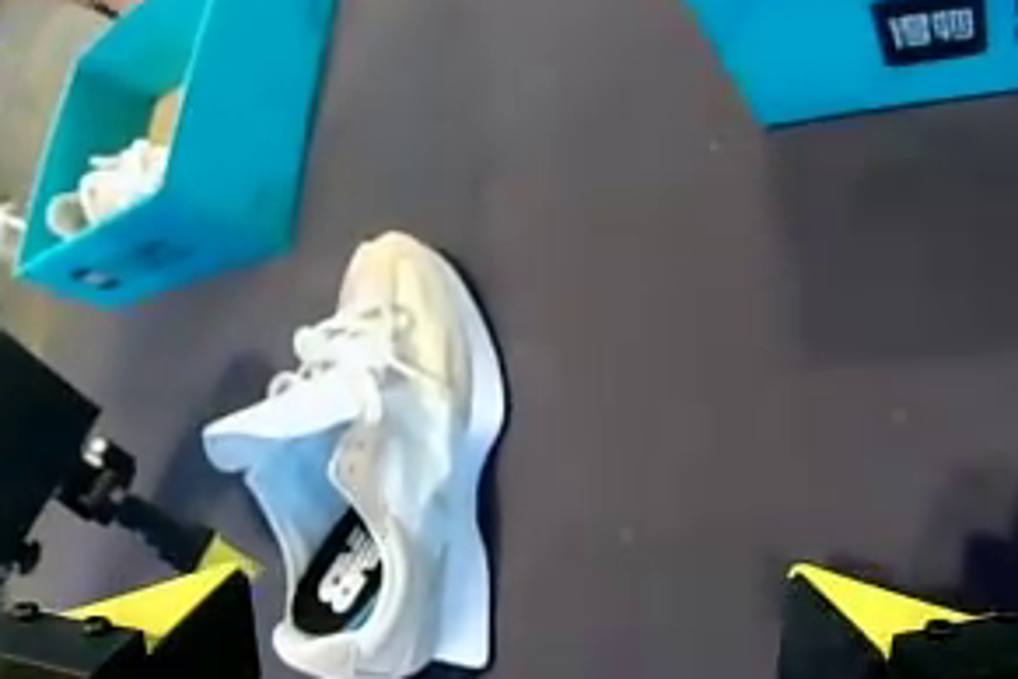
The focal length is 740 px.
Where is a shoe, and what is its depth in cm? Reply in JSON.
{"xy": [369, 446], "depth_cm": 37.8}
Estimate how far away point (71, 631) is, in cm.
7.4
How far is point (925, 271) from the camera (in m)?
0.334
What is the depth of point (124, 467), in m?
0.287
